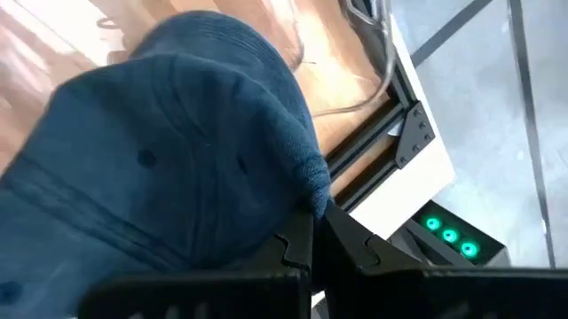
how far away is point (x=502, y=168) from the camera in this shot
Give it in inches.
83.2 in
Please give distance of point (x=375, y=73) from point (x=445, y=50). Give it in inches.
56.2 in
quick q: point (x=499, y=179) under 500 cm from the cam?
yep
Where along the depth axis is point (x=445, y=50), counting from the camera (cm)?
146.8 cm
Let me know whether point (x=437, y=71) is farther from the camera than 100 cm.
yep
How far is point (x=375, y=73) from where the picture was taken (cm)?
31.7 cm
